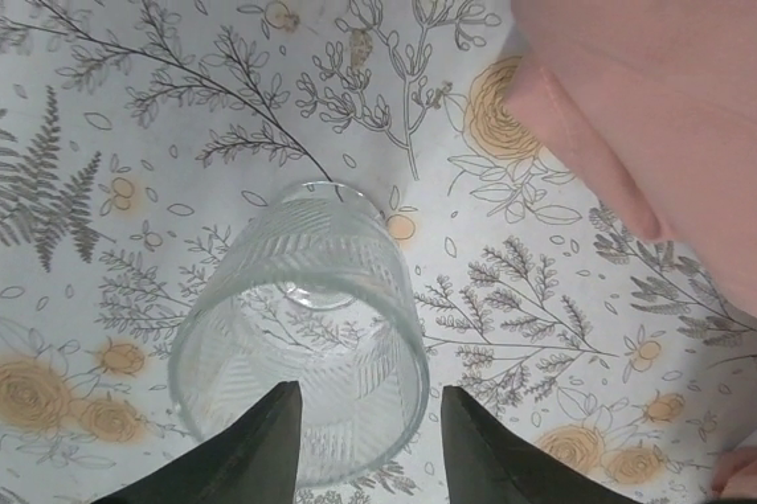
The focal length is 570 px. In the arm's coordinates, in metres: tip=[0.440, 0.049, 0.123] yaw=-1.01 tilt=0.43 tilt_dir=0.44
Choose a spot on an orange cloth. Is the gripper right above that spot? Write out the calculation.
Orange cloth: at (739, 115)
Spot straight below the gripper: (362, 253)
Error right in the image ≈ 0.093 m
Error up in the image ≈ 0.067 m
Image right, in the arm's axes = (cos(yaw), sin(yaw)) = (cos(-1.01), sin(-1.01)) = (0.532, -0.847)
Image up, in the arm's axes = (-sin(yaw), cos(yaw)) = (0.847, 0.532)
Move = error right · image right + error up · image up = 0.093 · (0.532, -0.847) + 0.067 · (0.847, 0.532) = (0.106, -0.043) m
Target = tip + move = (0.440, 0.049) + (0.106, -0.043) = (0.546, 0.006) m
Distance to move = √(0.106² + (-0.043)²) = 0.114 m
Lined up (within 0.02 m)? 0.114 ≥ 0.02, so no
